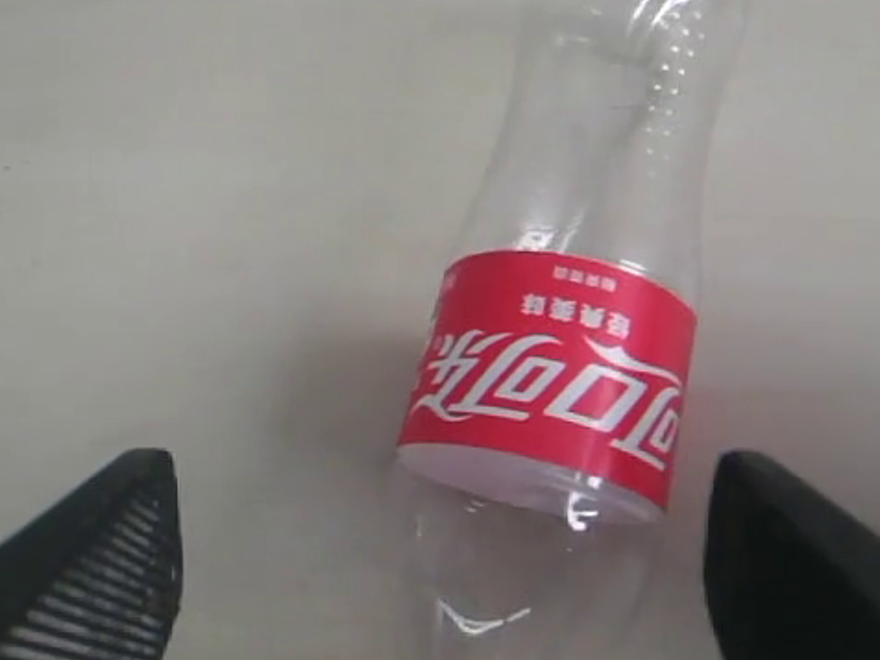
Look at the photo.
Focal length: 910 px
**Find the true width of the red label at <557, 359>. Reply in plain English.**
It measures about 5.8 centimetres.

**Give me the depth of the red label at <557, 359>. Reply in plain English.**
It's 19.2 centimetres away.

